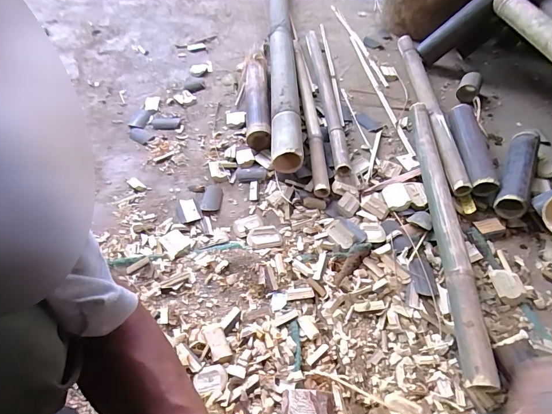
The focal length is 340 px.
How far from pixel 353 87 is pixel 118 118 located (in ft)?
2.122

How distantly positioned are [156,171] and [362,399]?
1.952 feet

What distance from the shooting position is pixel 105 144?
80.2 cm

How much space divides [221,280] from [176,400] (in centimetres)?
33.4

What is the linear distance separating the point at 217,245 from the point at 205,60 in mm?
675

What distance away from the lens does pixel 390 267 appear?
2.056ft

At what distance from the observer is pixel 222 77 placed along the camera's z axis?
98.8 cm

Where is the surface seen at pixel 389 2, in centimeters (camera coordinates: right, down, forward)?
(35.9, -65.1, 108.4)

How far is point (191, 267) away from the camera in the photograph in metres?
0.614

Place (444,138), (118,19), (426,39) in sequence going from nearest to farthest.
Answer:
(444,138) → (426,39) → (118,19)

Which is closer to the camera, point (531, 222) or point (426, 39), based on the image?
point (531, 222)

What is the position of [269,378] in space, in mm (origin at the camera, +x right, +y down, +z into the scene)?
(-10, 255, 509)

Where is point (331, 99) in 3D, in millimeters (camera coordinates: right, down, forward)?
(142, -278, 880)

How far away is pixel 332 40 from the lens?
3.727 feet

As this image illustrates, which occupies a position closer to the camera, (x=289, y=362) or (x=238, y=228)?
(x=289, y=362)

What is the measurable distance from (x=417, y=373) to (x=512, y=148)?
561 millimetres

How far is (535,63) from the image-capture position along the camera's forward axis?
1.085 meters

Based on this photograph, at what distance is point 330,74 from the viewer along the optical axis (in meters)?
0.990

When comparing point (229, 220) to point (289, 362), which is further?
point (229, 220)

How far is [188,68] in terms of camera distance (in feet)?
3.328

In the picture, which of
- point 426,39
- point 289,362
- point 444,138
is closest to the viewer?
point 289,362

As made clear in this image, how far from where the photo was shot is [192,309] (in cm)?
57.2

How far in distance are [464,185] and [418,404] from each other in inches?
16.94
